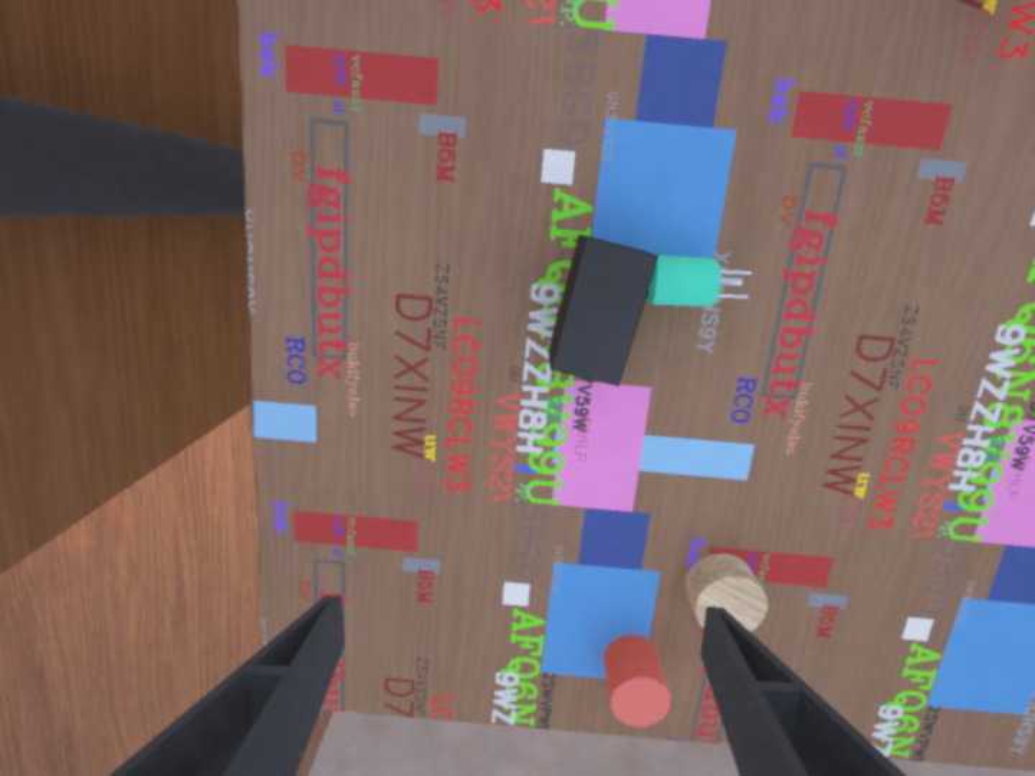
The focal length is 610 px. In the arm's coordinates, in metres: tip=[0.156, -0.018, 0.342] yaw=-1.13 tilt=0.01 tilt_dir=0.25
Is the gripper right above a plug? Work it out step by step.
Plug: at (690, 282)
Going straight down, the gripper lands at: (528, 330)
Error right in the picture: about 0.083 m
Error up in the picture: about 0.034 m
Picture right, in the arm's axes = (cos(yaw), sin(yaw)) = (cos(-1.13), sin(-1.13)) = (0.427, -0.904)
Picture up, in the arm's axes = (-sin(yaw), cos(yaw)) = (0.904, 0.427)
Move = error right * picture right + error up * picture up = 0.083 * (0.427, -0.904) + 0.034 * (0.904, 0.427) = (0.066, -0.061) m
Goal = tip + move = (0.156, -0.018) + (0.066, -0.061) = (0.222, -0.079) m
Distance to move = sqrt(0.066^2 + (-0.061)^2) = 0.090 m
Lined up (within 0.02 m)? 0.090 >= 0.02, so no
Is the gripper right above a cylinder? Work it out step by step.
Cylinder: at (726, 589)
Going straight down, the gripper lands at: (528, 330)
Error right in the picture: about 0.125 m
Error up in the picture: about -0.155 m
Picture right, in the arm's axes = (cos(yaw), sin(yaw)) = (cos(-1.13), sin(-1.13)) = (0.427, -0.904)
Picture up, in the arm's axes = (-sin(yaw), cos(yaw)) = (0.904, 0.427)
Move = error right * picture right + error up * picture up = 0.125 * (0.427, -0.904) + (-0.155) * (0.904, 0.427) = (-0.087, -0.179) m
Goal = tip + move = (0.156, -0.018) + (-0.087, -0.179) = (0.069, -0.197) m
Distance to move = sqrt((-0.087)^2 + (-0.179)^2) = 0.199 m
Lined up (within 0.02 m)? 0.199 >= 0.02, so no
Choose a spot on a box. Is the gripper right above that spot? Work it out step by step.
Box: at (600, 309)
Going straight down, the gripper lands at: (528, 330)
Error right in the picture: about 0.036 m
Error up in the picture: about 0.021 m
Picture right, in the arm's axes = (cos(yaw), sin(yaw)) = (cos(-1.13), sin(-1.13)) = (0.427, -0.904)
Picture up, in the arm's axes = (-sin(yaw), cos(yaw)) = (0.904, 0.427)
Move = error right * picture right + error up * picture up = 0.036 * (0.427, -0.904) + 0.021 * (0.904, 0.427) = (0.034, -0.024) m
Goal = tip + move = (0.156, -0.018) + (0.034, -0.024) = (0.190, -0.042) m
Distance to move = sqrt(0.034^2 + (-0.024)^2) = 0.042 m
Lined up (within 0.02 m)? 0.042 >= 0.02, so no
